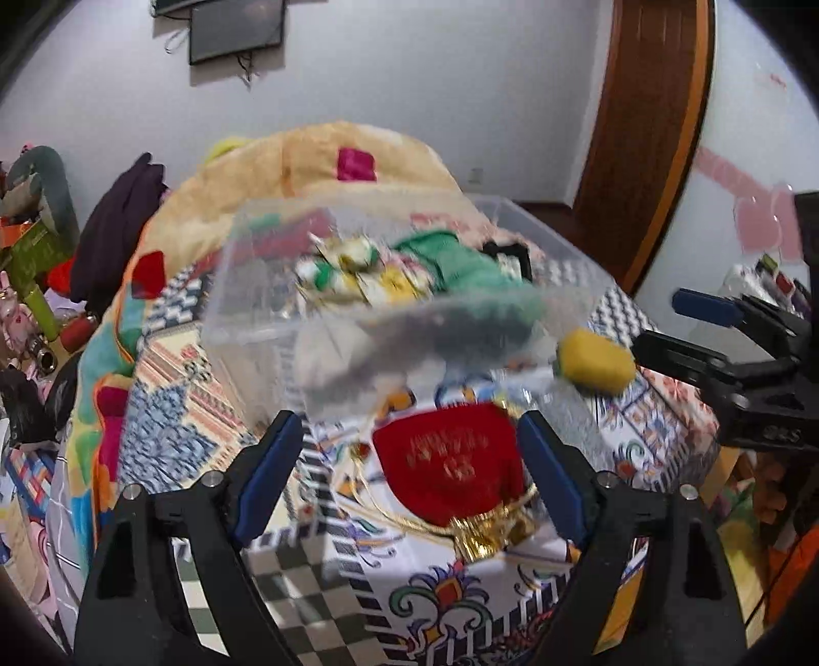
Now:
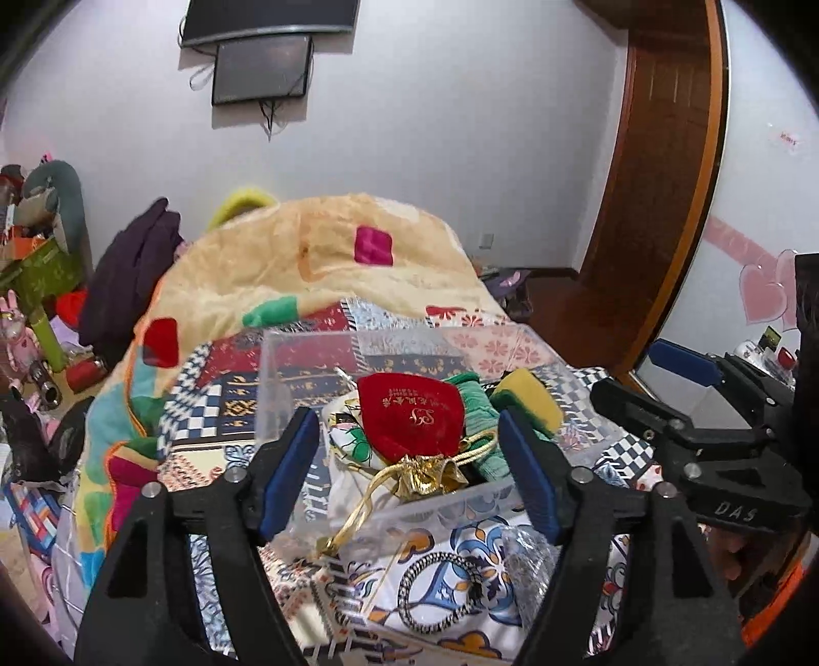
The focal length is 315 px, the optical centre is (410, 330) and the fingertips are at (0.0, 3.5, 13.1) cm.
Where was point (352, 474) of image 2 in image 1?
[318, 311]
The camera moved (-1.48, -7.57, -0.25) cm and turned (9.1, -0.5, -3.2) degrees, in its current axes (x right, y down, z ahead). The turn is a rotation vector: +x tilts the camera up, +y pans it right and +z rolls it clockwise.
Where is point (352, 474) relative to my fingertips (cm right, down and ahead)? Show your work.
In image 1: (318, 311)
Lens distortion: too large to triangulate
Estimated depth ≈ 18.3 cm
Right of the camera ≈ -3.7 cm
Down from the camera ≈ 9.1 cm
Offset = (right, down, depth) - fingertips = (-3.7, 9.1, 18.3) - (0.0, 3.5, 13.1) = (-3.7, 5.6, 5.2) cm
Between the fingers? no
